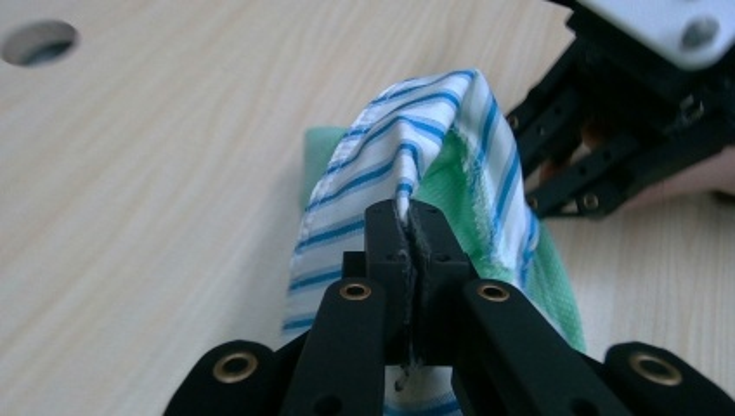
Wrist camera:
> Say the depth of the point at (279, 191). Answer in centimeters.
Approximately 22.2 cm.
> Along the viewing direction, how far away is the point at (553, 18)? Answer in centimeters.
It's about 32.1 cm away.
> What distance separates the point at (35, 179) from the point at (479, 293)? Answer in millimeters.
~258 mm
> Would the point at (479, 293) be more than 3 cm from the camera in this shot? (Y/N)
Y.
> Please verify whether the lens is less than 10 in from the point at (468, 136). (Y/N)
Y.
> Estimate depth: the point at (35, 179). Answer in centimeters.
Around 21.4 cm.
